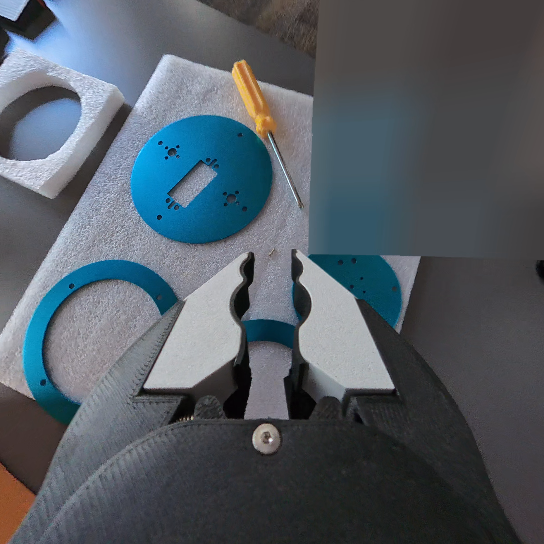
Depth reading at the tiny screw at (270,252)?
approximately 7.4 in

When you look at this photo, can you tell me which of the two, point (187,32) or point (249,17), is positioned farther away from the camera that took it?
point (249,17)

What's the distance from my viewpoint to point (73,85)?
approximately 8.6 in

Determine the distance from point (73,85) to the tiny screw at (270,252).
approximately 9.4 in

